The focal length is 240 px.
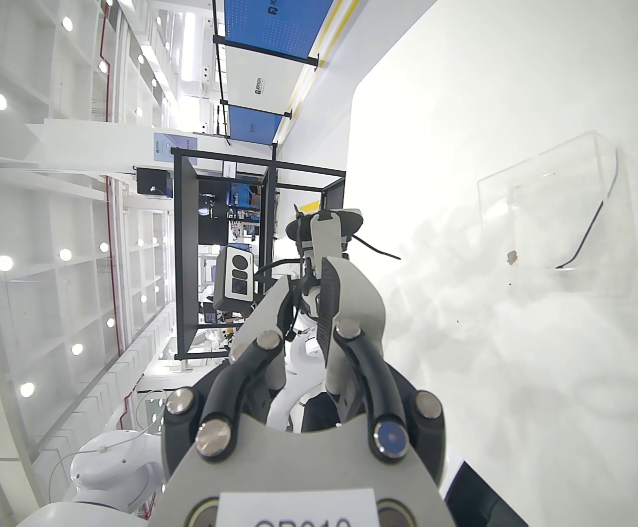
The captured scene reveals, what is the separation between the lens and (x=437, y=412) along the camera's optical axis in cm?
6.5

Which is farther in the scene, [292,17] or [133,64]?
[133,64]

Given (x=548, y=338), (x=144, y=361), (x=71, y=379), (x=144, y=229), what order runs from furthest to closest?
(x=144, y=229) > (x=144, y=361) > (x=71, y=379) > (x=548, y=338)

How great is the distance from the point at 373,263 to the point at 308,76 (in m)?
3.262

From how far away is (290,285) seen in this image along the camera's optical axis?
0.118 meters

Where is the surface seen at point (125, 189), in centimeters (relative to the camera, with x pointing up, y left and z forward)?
(118.4, 315.5, 398.5)

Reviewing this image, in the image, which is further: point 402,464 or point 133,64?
point 133,64

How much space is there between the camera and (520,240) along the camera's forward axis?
0.225m

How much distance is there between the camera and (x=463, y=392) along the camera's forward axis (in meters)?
0.279

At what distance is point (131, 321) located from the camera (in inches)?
165.48

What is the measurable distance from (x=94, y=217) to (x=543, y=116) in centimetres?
495.0

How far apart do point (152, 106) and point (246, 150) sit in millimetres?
2161

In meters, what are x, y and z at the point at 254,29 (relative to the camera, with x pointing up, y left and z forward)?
(2.200, 0.530, 2.150)

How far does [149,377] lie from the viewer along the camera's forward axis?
407.3cm

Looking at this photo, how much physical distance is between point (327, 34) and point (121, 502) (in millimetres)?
3175

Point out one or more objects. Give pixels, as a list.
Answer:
- clear plastic box (544, 198)
- zip tie (381, 251)

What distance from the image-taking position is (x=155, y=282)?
16.382 feet

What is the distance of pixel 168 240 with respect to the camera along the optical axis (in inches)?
201.45
